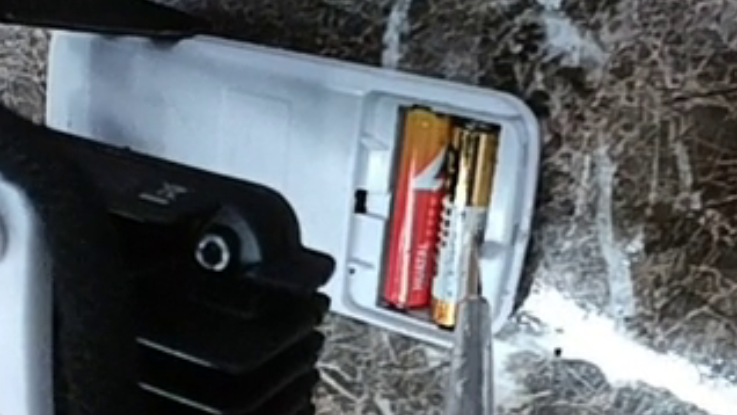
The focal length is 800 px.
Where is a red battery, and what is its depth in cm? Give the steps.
Position in the image: (422, 172)
Edges: (407, 310), (430, 112)
Size in the image = √((430 − 407)² + (310 − 112)²) = 199 px
Physical size ≈ 4.3 cm
Depth = focal length × physical size / size in the image = 800 × 4.3 / 199 = 17.3 cm
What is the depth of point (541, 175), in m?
0.17
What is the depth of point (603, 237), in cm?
16.2
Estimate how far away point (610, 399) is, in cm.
16.4
